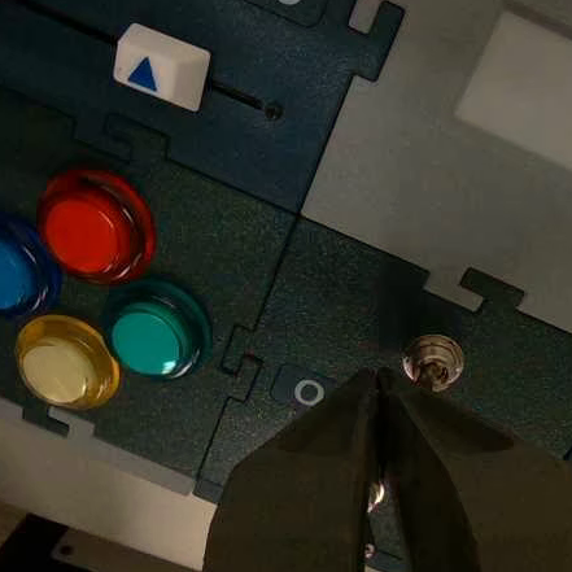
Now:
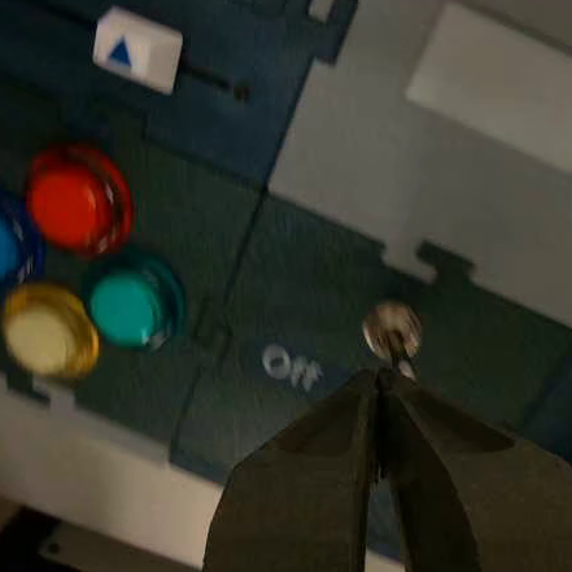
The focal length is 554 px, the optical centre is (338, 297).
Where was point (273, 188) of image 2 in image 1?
[307, 212]
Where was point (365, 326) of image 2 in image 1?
[404, 357]
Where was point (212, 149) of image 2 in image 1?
[241, 172]
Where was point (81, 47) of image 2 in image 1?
[98, 62]
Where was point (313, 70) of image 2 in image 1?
[353, 87]
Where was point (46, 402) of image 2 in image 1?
[64, 430]
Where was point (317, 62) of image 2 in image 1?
[357, 78]
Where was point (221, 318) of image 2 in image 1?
[250, 348]
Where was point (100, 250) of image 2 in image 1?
[120, 279]
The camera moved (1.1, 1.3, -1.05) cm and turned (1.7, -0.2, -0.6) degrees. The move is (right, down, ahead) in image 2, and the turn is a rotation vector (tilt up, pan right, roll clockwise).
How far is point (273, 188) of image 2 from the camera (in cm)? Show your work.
In image 1: (307, 212)
Lens distortion: small
Corrected for the turn = (307, 212) rotated by (-1.7, 0.2, 0.6) degrees = (310, 228)
Disparity in y = 228 - 188 = 40 px
Pixels from centre = 228 - 297 = -69 px
Depth = (focal length * move down - pixels from centre * move ahead) / disparity = (554 * 1.3 - (-69) * (-1.05)) / 40 = (720.2 - 72.45) / 40 = 647.75 / 40 = 16.2 cm
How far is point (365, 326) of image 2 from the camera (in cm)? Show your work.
In image 1: (404, 357)
Lens distortion: small
Corrected for the turn = (404, 357) rotated by (-1.7, 0.2, 0.6) degrees = (405, 374)
Disparity in y = 374 - 326 = 48 px
Pixels from centre = 374 - 297 = 77 px
Depth = (focal length * move down - pixels from centre * move ahead) / disparity = (554 * 1.3 - 77 * (-1.05)) / 48 = (720.2 - (-80.85)) / 48 = 801.05 / 48 = 16.7 cm
